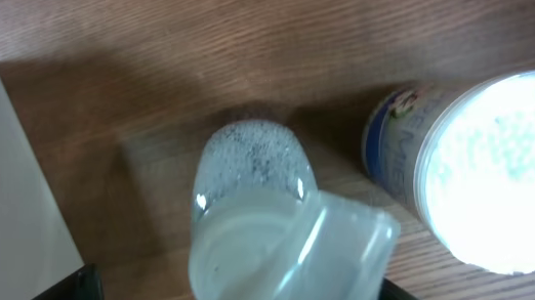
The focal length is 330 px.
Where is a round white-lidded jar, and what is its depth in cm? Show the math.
Pixel: (463, 141)
Edges: (463, 85), (463, 261)
Size in pixels = 261 - 85 = 176 px
Actual size ≈ 7.0 cm
Depth = focal length × actual size / size in pixels = 330 × 7.0 / 176 = 13.1 cm
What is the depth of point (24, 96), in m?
0.21
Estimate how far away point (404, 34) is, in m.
0.19
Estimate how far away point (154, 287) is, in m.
0.24
